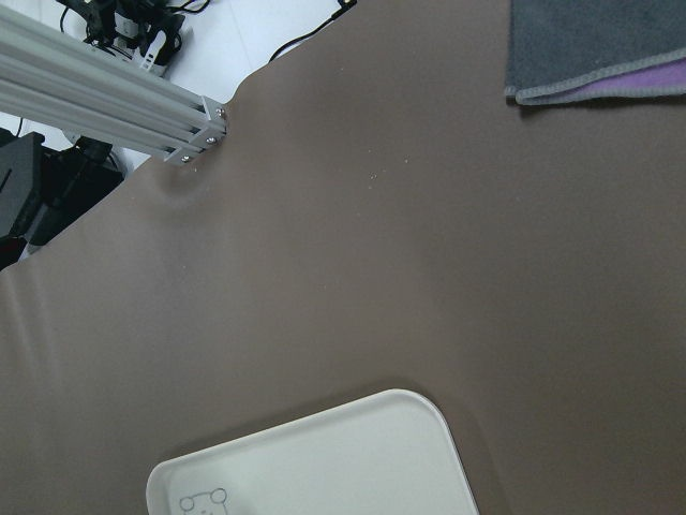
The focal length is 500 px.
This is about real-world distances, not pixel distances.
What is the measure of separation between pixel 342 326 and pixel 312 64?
215 mm

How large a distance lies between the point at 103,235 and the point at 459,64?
404 millimetres

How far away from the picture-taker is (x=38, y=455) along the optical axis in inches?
22.52

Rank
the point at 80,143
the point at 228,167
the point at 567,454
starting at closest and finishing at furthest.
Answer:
the point at 567,454, the point at 228,167, the point at 80,143

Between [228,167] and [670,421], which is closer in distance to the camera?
[670,421]

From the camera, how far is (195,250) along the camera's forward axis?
0.46 m

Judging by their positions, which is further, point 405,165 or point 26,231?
point 26,231

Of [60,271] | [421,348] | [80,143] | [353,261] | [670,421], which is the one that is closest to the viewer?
[670,421]

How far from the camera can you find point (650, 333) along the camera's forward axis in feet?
0.92

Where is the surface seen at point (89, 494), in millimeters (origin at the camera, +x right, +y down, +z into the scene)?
(-269, 251, 521)

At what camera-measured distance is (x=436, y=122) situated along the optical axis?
353mm

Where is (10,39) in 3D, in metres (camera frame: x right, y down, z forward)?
(-0.200, -0.129, 0.294)

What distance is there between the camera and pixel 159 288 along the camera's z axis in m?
0.49

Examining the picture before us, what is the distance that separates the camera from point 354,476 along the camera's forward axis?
1.203ft

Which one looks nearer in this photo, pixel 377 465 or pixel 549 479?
pixel 549 479

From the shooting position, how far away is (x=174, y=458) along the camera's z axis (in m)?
0.46

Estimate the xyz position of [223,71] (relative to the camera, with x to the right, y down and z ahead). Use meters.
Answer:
(-0.148, -0.225, 0.605)

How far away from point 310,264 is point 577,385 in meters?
0.21

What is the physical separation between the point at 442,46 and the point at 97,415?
489mm

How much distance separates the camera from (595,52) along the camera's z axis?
29.6cm

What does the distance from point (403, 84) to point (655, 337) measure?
0.23 m

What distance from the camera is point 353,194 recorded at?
38.3cm

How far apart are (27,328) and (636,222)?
64.2 centimetres
